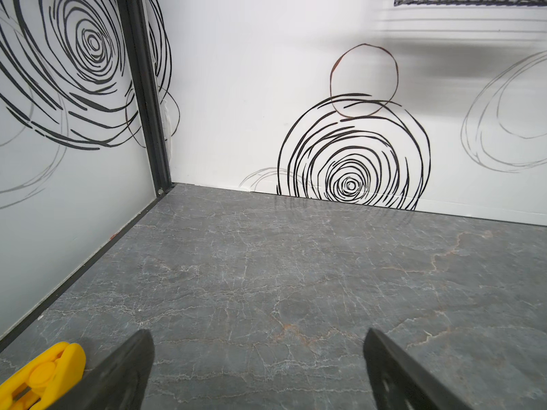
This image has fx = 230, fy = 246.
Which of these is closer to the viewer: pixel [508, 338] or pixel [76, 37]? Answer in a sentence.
Of the two, pixel [508, 338] and pixel [76, 37], the one nearest the camera is pixel [508, 338].
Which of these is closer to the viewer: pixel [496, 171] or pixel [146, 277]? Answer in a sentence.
Of the two, pixel [496, 171] and pixel [146, 277], the one nearest the camera is pixel [146, 277].
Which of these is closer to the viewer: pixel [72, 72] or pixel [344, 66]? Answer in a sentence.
Of the two, pixel [72, 72] and pixel [344, 66], the one nearest the camera is pixel [72, 72].
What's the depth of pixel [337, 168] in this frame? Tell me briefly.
Along the camera's viewing axis, pixel [337, 168] is 51.2 cm out.
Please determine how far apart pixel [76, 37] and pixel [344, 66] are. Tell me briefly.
The distance from pixel [76, 37] to pixel [344, 66] is 42.8 cm.
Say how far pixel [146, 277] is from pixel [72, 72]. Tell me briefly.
Going straight from pixel [146, 277] to pixel [72, 72] covers 29.3 cm.
